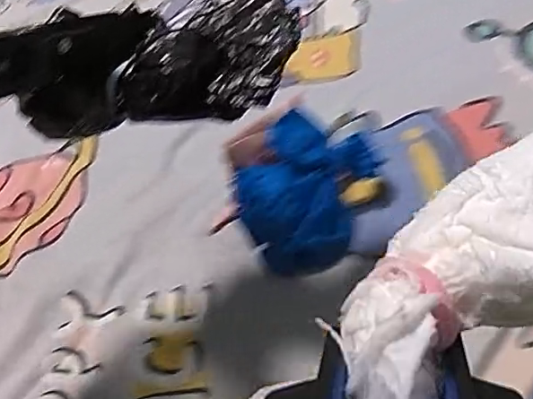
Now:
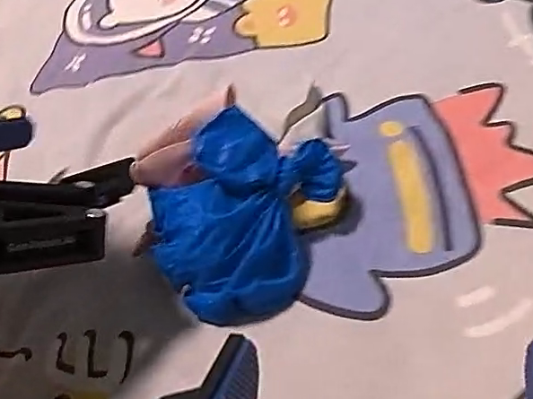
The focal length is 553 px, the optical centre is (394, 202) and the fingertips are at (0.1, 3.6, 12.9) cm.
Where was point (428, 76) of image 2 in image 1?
[438, 95]
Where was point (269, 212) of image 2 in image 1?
[325, 186]
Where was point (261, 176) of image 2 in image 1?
[320, 157]
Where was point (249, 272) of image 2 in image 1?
[310, 228]
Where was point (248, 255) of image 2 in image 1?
[310, 216]
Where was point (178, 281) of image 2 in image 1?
[255, 241]
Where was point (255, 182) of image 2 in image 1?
[315, 161]
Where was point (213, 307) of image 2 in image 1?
[284, 256]
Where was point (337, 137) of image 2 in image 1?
[370, 142]
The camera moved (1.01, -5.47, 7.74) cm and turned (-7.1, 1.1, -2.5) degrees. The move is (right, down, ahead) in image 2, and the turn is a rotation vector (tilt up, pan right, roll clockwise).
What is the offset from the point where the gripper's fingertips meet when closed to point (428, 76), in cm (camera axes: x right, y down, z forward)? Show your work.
Match in image 1: (438, 95)
Lens distortion: small
Corrected for the turn = (438, 95) rotated by (7.1, -1.1, 2.5) degrees = (435, 24)
Shift in y = 24 - 76 = -52 px
Pixels from centre = 24 - 202 = -178 px
Depth = (focal length × move down - pixels from centre × move ahead) / shift = (553 × (-5.47) - (-178) × 7.74) / (-52) = (-3024.91 - (-1377.72)) / (-52) = -1647.19 / (-52) = 31.7 cm
Right of the camera = (x - centre x) × depth / focal length = (428 - 394) × 31.7 / 553 = 1.9 cm
Down from the camera = (y - centre y) × depth / focal length = (76 - 202) × 31.7 / 553 = -7.2 cm
Offset = (right, down, depth) - fingertips = (1.9, -7.2, 31.7) - (0.1, 3.6, 12.9) = (1.8, -10.8, 18.8) cm
Would the fingertips close on that exact spot? no
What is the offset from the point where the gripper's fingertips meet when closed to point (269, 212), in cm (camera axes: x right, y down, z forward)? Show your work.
Match in image 1: (325, 186)
Lens distortion: small
Corrected for the turn = (325, 186) rotated by (7.1, -1.1, 2.5) degrees = (316, 113)
Shift in y = 113 - 212 = -99 px
Pixels from centre = 113 - 202 = -89 px
Depth = (focal length × move down - pixels from centre × move ahead) / shift = (553 × (-5.47) - (-89) × 7.74) / (-99) = (-3024.91 - (-688.86)) / (-99) = -2336.05 / (-99) = 23.6 cm
Right of the camera = (x - centre x) × depth / focal length = (269 - 394) × 23.6 / 553 = -5.3 cm
Down from the camera = (y - centre y) × depth / focal length = (212 - 202) × 23.6 / 553 = 0.4 cm
Offset = (right, down, depth) - fingertips = (-5.3, 0.4, 23.6) - (0.1, 3.6, 12.9) = (-5.4, -3.2, 10.7) cm
Would the fingertips close on that exact spot? no
